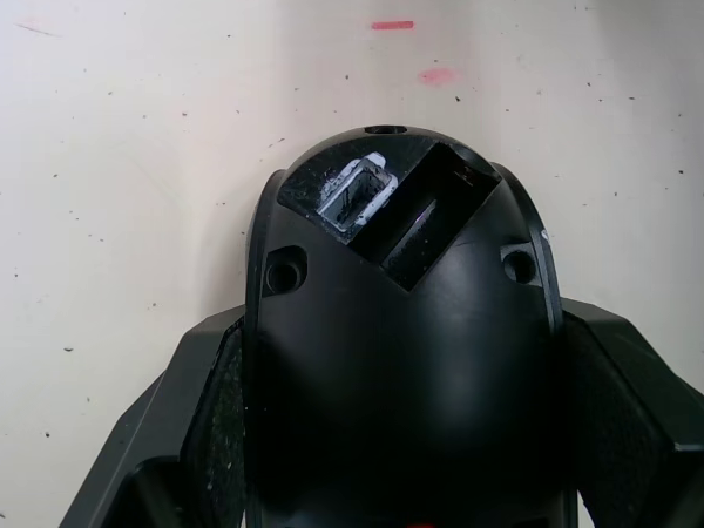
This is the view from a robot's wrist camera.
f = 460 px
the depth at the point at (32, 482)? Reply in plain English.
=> Seen from the camera, the point at (32, 482) lies at a depth of 94 mm.
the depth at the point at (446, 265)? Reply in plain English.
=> Seen from the camera, the point at (446, 265) lies at a depth of 81 mm.
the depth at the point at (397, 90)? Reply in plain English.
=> Seen from the camera, the point at (397, 90) lies at a depth of 118 mm.
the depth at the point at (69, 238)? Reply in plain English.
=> Seen from the camera, the point at (69, 238) lies at a depth of 109 mm.
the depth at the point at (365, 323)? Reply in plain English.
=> Seen from the camera, the point at (365, 323) lies at a depth of 77 mm.
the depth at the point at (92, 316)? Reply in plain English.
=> Seen from the camera, the point at (92, 316) lies at a depth of 103 mm.
